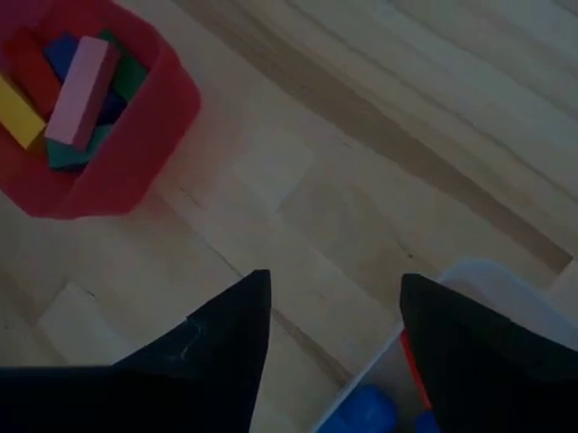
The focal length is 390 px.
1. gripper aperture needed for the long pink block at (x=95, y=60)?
0.027 meters
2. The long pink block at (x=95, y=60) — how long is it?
0.073 meters
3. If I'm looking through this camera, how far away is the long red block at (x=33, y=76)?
0.290 meters
